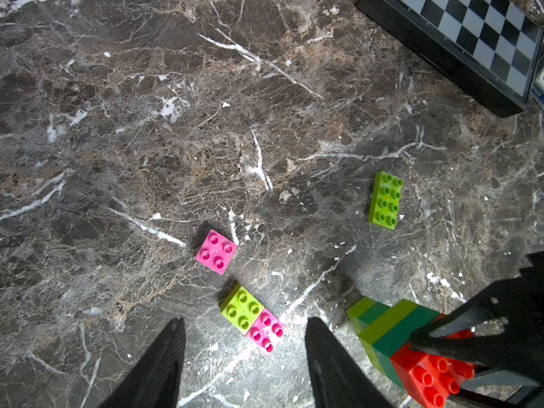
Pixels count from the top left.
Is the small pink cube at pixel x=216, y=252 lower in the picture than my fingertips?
no

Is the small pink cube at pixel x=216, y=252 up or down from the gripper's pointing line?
down

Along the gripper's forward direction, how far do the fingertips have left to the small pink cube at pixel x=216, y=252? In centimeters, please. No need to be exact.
12 cm

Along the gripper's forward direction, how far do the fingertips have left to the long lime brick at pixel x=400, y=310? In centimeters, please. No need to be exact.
9 cm

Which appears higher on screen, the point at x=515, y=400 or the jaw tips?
the jaw tips

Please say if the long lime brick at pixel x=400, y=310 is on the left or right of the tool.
right

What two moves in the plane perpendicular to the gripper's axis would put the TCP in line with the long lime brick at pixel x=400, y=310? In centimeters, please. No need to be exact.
right 16 cm / down 11 cm

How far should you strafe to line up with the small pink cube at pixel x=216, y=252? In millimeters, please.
left 25 mm

